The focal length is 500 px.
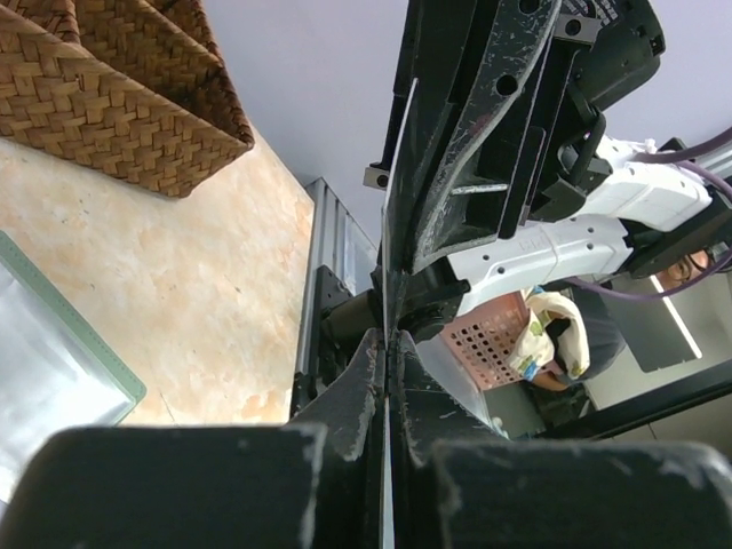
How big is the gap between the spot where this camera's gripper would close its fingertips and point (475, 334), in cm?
82.0

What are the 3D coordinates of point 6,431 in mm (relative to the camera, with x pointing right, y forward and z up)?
(-150, 210, -65)

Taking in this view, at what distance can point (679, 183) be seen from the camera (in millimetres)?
425

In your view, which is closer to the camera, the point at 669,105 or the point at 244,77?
the point at 244,77

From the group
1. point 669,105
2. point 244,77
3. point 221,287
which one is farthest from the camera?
point 669,105

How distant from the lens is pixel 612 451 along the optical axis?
0.031m

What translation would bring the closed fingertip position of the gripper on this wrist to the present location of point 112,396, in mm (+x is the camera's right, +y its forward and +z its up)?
(-126, 89, -38)

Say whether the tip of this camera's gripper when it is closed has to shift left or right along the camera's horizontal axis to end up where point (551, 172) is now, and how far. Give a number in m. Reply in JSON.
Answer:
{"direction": "right", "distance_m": 0.111}

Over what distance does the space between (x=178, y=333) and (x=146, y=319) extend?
2.7 cm

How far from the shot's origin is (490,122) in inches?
6.74

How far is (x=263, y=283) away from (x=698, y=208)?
0.421 meters

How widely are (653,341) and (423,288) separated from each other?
74.7cm

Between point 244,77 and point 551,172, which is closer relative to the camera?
point 551,172

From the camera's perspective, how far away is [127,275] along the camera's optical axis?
0.331 m

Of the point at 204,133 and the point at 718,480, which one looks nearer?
the point at 718,480

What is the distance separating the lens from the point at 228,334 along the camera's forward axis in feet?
1.296

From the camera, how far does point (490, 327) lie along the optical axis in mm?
922

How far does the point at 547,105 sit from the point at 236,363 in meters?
0.290

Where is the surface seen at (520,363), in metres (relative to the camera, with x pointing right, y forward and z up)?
(0.288, 0.906, -0.165)

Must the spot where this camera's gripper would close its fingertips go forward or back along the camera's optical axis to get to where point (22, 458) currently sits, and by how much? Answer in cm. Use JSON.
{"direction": "forward", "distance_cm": 6.3}

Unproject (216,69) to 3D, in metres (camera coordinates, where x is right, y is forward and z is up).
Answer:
(-0.126, 0.423, 0.174)

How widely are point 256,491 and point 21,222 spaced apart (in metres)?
0.312

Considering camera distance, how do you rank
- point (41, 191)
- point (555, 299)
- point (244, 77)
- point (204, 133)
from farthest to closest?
1. point (555, 299)
2. point (244, 77)
3. point (204, 133)
4. point (41, 191)

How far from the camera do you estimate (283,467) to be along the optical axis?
0.032m

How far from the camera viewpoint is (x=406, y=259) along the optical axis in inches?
6.29

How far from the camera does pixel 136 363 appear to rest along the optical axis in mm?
304

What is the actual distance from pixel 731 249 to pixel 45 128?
568 millimetres
